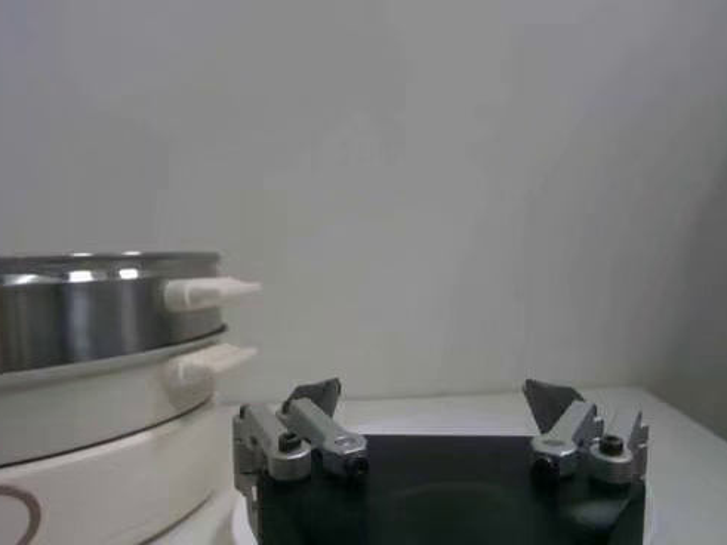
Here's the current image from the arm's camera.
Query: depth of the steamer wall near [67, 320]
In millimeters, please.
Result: 348 millimeters.
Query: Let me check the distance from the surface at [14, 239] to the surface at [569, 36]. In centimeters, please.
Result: 88.9 centimeters.
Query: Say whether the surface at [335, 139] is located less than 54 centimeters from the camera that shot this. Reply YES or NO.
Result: NO.
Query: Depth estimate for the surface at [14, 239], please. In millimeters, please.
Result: 794 millimeters.
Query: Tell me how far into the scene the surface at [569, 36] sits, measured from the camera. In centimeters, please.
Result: 67.6 centimeters.
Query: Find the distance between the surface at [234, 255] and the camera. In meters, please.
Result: 0.754 meters.
